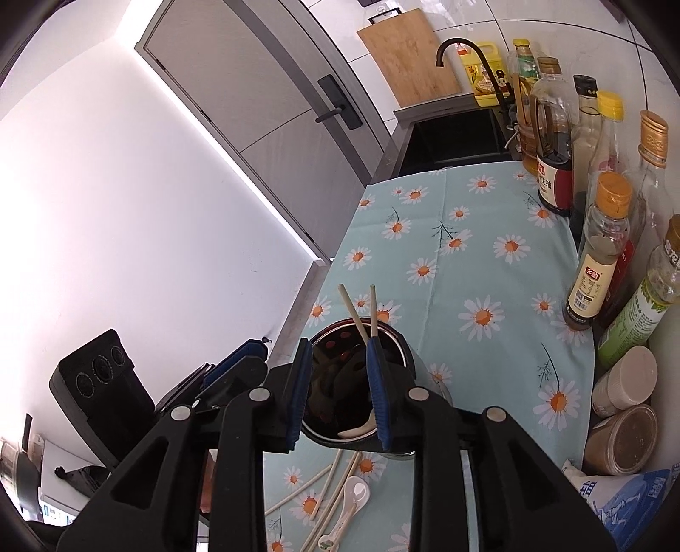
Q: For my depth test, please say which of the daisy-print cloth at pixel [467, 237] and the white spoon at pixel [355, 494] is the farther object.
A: The daisy-print cloth sits farther back.
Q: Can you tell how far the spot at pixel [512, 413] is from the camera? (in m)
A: 0.215 metres, roughly.
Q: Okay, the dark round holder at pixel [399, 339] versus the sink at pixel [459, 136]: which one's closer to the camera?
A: The dark round holder, by the look of it.
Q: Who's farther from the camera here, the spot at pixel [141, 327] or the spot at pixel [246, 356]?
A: The spot at pixel [141, 327], it's more distant.
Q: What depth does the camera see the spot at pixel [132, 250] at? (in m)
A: Close to 1.010 metres.
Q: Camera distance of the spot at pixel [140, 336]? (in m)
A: 1.043 metres.
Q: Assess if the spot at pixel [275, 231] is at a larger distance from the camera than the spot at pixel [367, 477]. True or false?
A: True.
